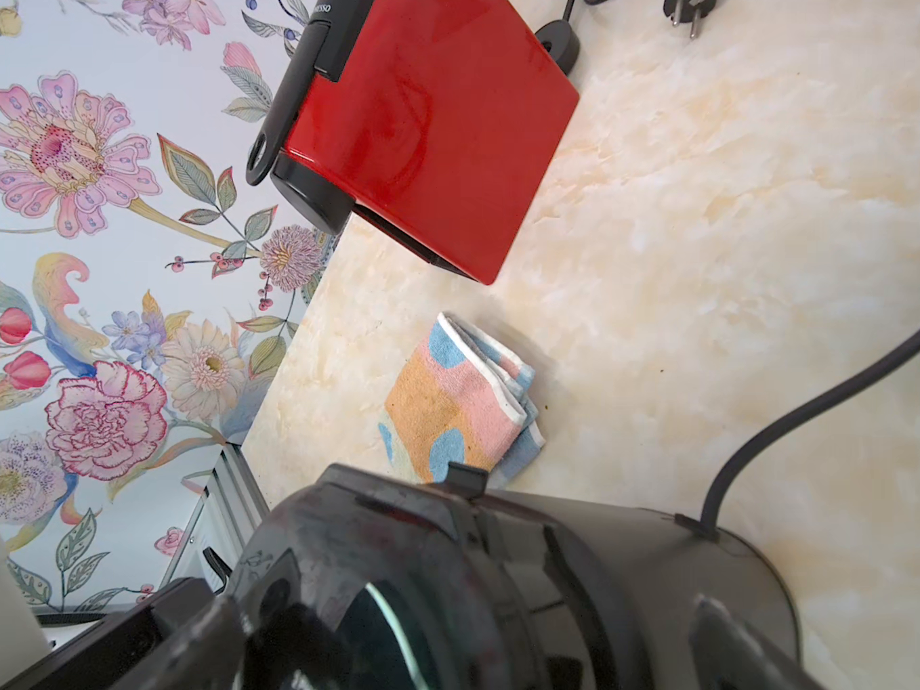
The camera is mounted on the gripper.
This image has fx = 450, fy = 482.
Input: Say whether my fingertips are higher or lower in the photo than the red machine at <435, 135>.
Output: In the photo, the fingertips appear lower than the red machine at <435, 135>.
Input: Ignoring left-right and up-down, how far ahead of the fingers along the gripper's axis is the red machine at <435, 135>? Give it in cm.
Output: Something like 31.9 cm.
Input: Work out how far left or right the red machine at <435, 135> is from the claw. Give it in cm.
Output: Estimate: 2.6 cm to the left.
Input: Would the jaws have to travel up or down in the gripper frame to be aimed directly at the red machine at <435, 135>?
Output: Move up.
